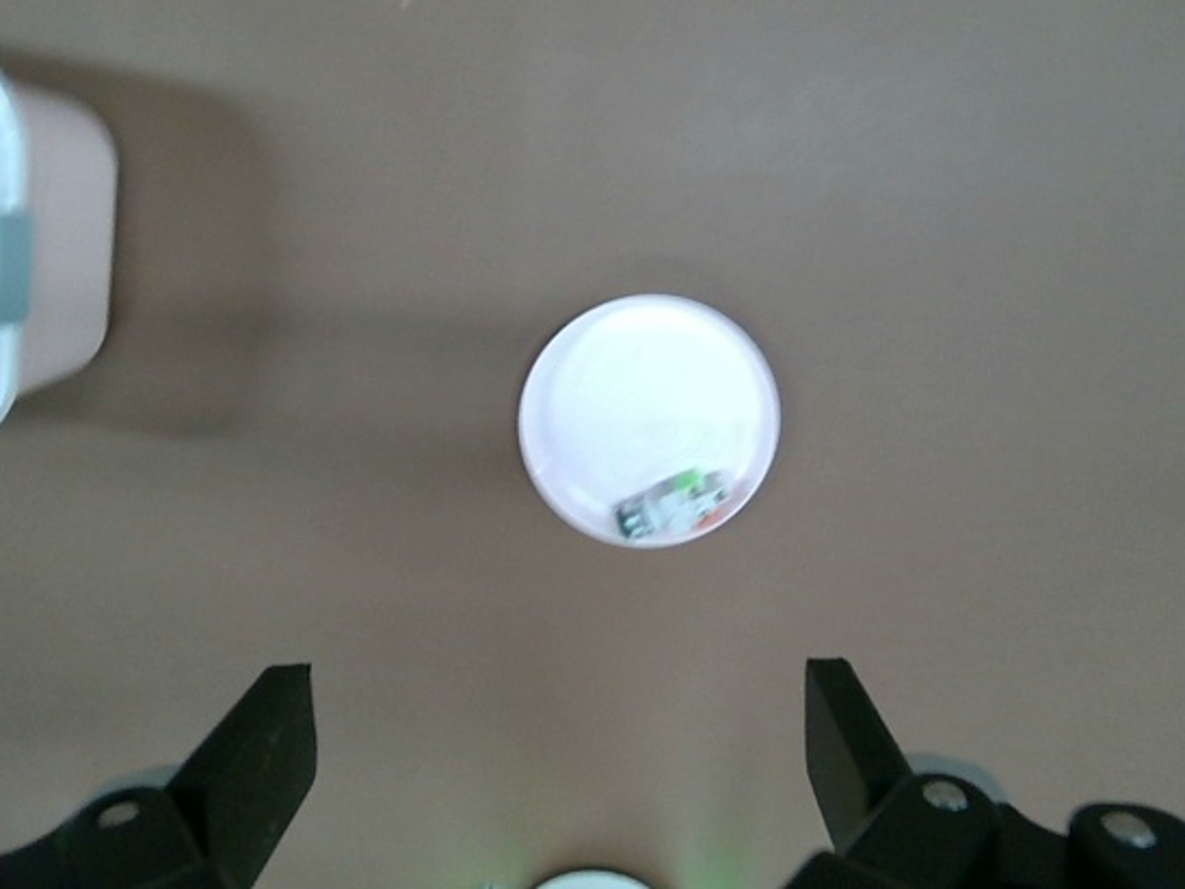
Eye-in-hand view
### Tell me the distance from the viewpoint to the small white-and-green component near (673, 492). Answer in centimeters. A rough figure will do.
In this image, the depth of the small white-and-green component near (673, 492) is roughly 60 cm.

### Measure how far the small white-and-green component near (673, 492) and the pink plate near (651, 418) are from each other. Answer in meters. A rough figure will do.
Taking depth into account, the small white-and-green component near (673, 492) and the pink plate near (651, 418) are 0.06 m apart.

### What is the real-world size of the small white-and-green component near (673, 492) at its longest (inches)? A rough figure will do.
Lengthwise, the small white-and-green component near (673, 492) comes in at around 3 in.

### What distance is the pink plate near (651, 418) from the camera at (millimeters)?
In camera coordinates, the pink plate near (651, 418) has a depth of 612 mm.

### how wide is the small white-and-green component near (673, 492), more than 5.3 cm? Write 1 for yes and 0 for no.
0

